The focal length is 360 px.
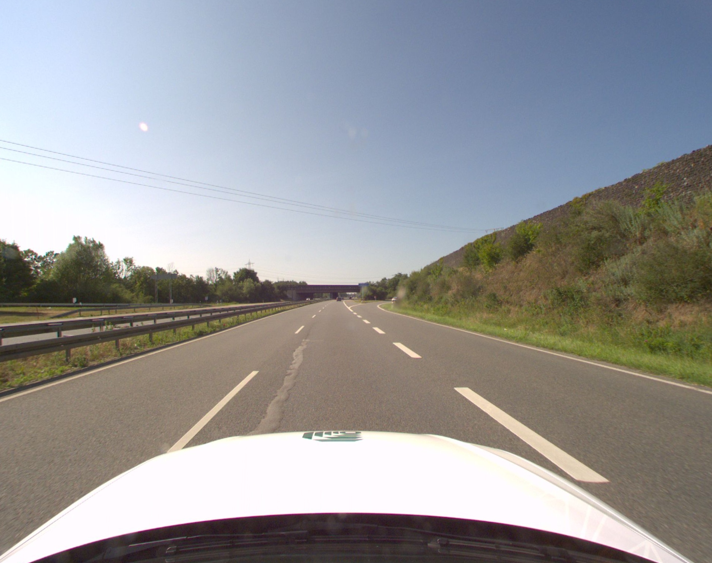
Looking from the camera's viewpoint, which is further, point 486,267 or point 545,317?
point 486,267

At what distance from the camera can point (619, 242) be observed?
1729cm

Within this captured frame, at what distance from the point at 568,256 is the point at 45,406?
2063 cm

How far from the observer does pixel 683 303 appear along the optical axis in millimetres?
11833

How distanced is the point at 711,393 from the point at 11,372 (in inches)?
508

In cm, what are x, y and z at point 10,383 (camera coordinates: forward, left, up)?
(627, 666, -193)

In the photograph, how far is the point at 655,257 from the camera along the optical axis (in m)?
12.2

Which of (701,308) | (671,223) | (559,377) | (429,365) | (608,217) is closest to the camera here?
(559,377)

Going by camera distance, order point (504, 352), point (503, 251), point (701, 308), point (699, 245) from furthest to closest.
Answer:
point (503, 251), point (699, 245), point (701, 308), point (504, 352)

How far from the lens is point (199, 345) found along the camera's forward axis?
1139 cm

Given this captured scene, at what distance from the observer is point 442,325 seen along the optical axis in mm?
20941

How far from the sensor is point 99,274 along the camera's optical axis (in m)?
63.9

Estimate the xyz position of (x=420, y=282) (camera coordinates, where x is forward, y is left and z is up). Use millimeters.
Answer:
(52357, -8841, -239)

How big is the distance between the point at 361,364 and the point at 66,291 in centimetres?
7194

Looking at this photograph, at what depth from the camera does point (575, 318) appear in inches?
616

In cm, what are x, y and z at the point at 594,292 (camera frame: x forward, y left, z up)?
(1599, -992, -49)

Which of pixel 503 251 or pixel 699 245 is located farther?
pixel 503 251

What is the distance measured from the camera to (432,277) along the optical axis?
51.8m

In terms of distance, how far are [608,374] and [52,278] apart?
76302 millimetres

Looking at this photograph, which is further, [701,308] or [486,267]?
[486,267]

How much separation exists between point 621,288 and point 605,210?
15.6 feet

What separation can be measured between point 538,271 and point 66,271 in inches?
2810

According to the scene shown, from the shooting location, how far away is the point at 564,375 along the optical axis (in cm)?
734
